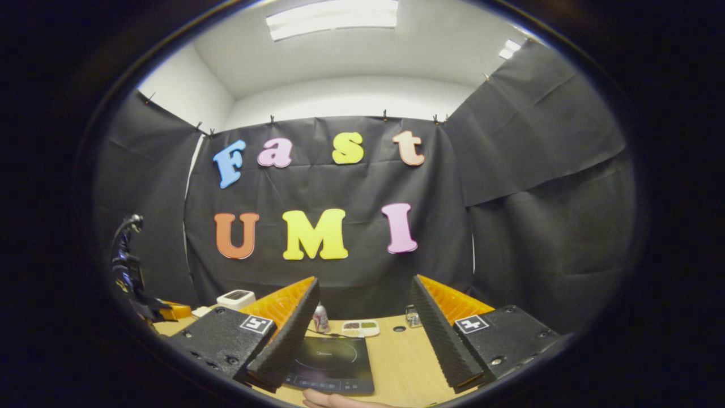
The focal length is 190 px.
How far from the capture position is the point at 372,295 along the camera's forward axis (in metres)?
0.905

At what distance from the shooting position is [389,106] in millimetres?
1787

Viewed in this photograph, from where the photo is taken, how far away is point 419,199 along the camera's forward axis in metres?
1.028

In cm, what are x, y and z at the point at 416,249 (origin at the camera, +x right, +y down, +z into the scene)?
(28.9, 26.5, 97.2)

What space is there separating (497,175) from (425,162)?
0.496 metres

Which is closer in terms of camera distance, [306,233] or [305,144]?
[306,233]

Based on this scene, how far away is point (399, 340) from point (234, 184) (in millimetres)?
1317

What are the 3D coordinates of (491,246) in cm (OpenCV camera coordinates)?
(67.6, 23.0, 77.4)

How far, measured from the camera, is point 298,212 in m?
1.015

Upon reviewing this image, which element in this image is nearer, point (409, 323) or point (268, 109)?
point (409, 323)

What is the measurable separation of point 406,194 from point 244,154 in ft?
3.772

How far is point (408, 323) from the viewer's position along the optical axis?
2.099 ft

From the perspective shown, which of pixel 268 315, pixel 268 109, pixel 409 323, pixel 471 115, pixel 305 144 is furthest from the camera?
pixel 268 109

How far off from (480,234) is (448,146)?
72.9 centimetres

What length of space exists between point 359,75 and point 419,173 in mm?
2280

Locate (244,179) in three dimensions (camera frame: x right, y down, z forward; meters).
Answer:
(-0.780, -0.211, 0.985)

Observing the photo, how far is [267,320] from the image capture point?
0.225 feet

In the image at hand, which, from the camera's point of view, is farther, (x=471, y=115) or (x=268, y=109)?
(x=268, y=109)

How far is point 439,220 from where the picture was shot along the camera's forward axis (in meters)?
1.005

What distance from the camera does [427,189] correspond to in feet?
3.427

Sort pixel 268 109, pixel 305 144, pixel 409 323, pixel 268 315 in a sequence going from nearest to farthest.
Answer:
1. pixel 268 315
2. pixel 409 323
3. pixel 305 144
4. pixel 268 109

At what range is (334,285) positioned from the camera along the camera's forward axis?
2.995 feet

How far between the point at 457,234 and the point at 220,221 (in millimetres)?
1449
